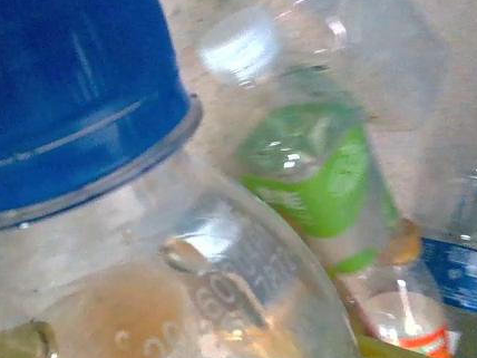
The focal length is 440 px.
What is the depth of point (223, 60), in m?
0.179
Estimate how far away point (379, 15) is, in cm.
19.9
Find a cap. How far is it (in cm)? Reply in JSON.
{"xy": [241, 46], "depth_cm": 17.5}
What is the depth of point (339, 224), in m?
0.209
